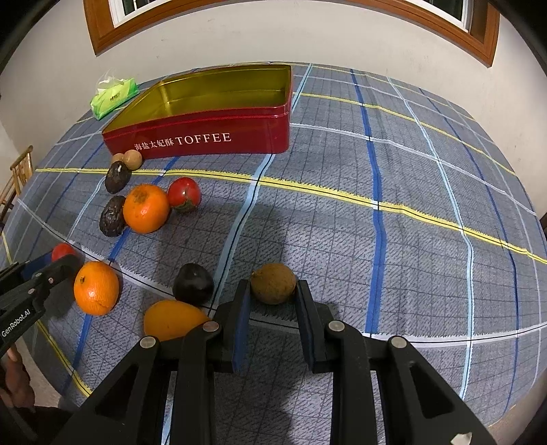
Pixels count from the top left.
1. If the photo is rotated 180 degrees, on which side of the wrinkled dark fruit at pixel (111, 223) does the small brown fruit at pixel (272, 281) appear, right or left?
left
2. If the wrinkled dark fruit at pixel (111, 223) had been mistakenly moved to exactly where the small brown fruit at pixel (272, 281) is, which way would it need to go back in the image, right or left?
left
